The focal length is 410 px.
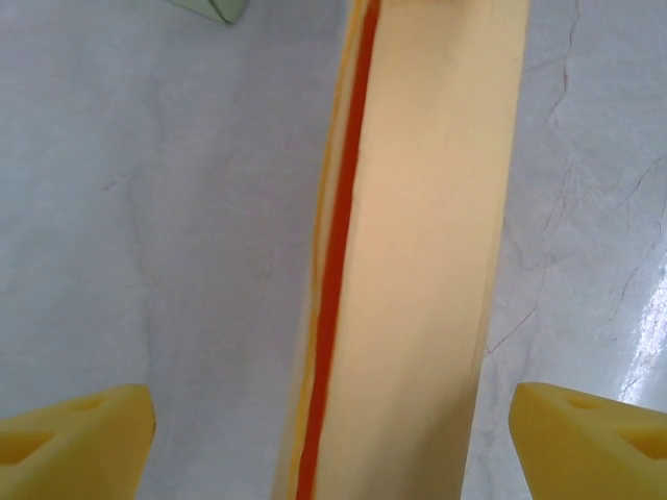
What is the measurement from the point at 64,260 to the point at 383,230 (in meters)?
0.228

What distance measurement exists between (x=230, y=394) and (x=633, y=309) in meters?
0.196

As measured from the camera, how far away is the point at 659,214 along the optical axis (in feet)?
0.599

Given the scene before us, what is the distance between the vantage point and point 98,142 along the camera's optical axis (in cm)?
24.9

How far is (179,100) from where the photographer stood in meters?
0.241

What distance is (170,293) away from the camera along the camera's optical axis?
228mm

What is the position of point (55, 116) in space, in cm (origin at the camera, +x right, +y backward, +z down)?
(-17.3, -25.8, -8.6)

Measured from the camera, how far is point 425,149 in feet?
0.320

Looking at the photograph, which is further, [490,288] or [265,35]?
[265,35]

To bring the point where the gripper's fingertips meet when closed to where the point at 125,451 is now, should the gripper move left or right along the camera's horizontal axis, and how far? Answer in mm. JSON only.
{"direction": "left", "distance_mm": 42}

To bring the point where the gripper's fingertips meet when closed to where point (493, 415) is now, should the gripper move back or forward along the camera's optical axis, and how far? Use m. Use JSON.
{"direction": "forward", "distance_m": 0.095}

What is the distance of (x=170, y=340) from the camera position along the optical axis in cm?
22.5

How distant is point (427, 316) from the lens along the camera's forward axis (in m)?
0.094

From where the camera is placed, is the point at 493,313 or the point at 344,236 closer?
the point at 344,236

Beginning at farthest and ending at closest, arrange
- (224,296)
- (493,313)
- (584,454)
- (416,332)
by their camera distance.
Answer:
(224,296) > (493,313) > (416,332) > (584,454)

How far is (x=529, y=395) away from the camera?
0.279ft

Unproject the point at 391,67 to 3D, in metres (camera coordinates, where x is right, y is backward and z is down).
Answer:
(0.015, -0.098, -0.045)

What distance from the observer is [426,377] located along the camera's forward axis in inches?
3.67

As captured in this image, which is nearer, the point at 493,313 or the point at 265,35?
the point at 493,313

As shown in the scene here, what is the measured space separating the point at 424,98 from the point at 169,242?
0.178 meters

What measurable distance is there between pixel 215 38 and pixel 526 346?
0.239 m

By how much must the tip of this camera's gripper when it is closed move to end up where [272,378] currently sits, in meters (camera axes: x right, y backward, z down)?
(-0.029, -0.118, 0.030)

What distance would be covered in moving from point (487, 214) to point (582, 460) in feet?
0.175

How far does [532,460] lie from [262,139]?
194mm

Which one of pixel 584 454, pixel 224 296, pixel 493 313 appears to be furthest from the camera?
pixel 224 296

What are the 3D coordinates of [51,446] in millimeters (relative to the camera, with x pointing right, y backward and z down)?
(-44, -64, 31)

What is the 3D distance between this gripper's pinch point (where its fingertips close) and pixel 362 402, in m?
0.007
